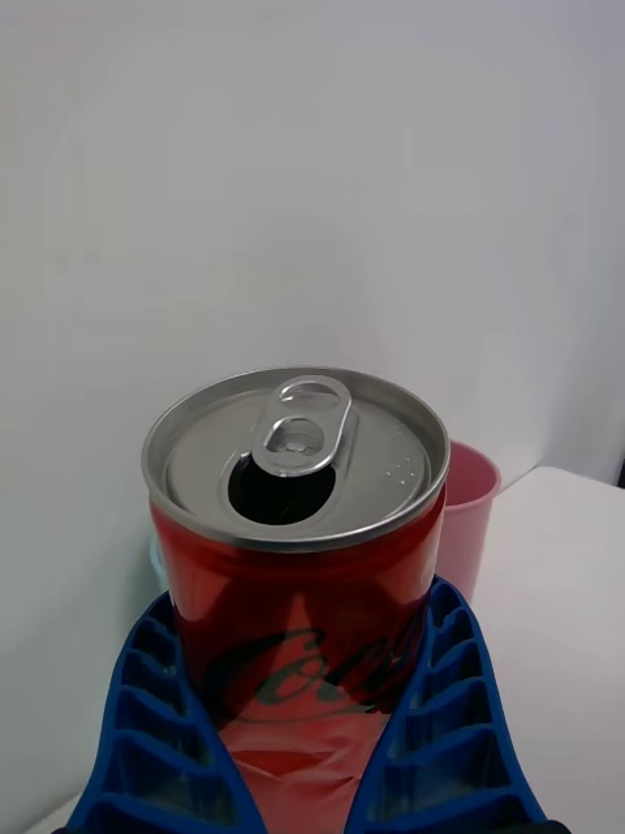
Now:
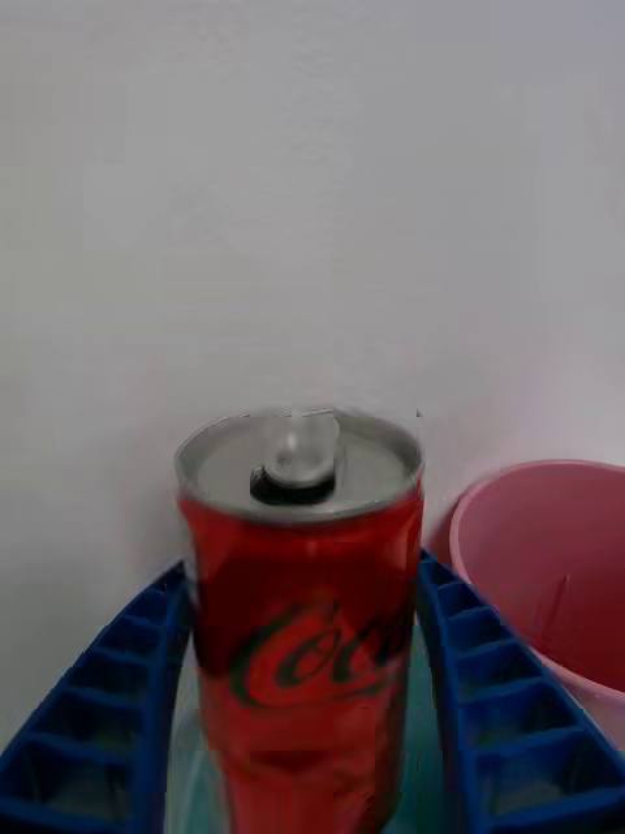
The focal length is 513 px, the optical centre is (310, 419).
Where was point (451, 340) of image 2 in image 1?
[317, 334]
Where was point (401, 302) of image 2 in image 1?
[287, 305]
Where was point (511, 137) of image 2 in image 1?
[344, 237]
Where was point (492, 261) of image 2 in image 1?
[340, 296]
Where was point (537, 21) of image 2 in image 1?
[353, 191]
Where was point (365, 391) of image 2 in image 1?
[267, 348]
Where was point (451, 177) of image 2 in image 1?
[312, 251]
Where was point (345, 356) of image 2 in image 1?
[258, 326]
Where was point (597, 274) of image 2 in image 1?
[412, 319]
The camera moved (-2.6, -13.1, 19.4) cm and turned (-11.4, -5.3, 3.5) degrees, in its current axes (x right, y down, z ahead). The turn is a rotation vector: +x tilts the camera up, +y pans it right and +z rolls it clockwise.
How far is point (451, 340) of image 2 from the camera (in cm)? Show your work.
Match in image 1: (317, 334)
Lens distortion: small
Without the rotation = (317, 334) rotated by (11.4, 5.3, -3.5) degrees = (358, 221)
Parallax in y = 221 - 340 = -119 px
Pixels from centre = 221 - 419 = -198 px
Depth = (focal length × move down - pixels from centre × move ahead) / parallax = (513 × (-13.1) - (-198) × 19.4) / (-119) = (-6720.3 - (-3841.2)) / (-119) = -2879.1 / (-119) = 24.2 cm
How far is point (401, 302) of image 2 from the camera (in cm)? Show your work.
Match in image 1: (287, 305)
Lens distortion: small
Without the rotation = (287, 305) rotated by (11.4, 5.3, -3.5) degrees = (324, 192)
Parallax in y = 192 - 302 = -110 px
Pixels from centre = 192 - 419 = -227 px
Depth = (focal length × move down - pixels from centre × move ahead) / parallax = (513 × (-13.1) - (-227) × 19.4) / (-110) = (-6720.3 - (-4403.8)) / (-110) = -2316.5 / (-110) = 21.1 cm
